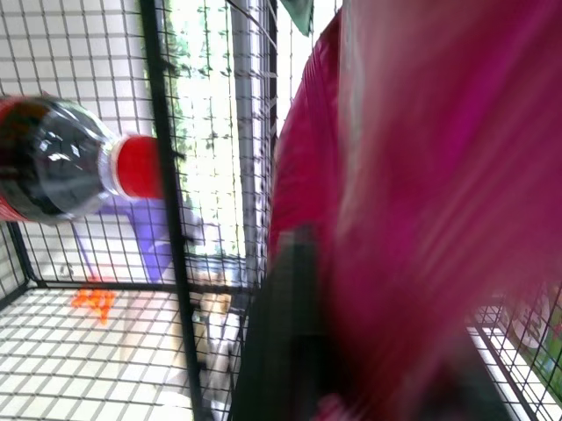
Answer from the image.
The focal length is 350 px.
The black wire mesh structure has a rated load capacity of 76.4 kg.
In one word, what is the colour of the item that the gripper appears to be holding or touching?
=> Pink
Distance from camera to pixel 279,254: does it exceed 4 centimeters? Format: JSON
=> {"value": true}
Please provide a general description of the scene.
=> The view shows a black wire mesh rack or enclosure, with a bottle of dark liquid with a red cap lying on its side at the left. A large, blurred pink item fills much of the right side, close to the camera. Purple and orange items can be seen behind the mesh, along with a bright background.
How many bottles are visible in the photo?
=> One bottle
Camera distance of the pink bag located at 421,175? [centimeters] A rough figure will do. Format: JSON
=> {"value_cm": 6}
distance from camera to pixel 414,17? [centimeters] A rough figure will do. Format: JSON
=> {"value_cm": 7}
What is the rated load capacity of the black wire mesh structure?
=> The rated load capacity of the black wire mesh structure is 76.4 kg.
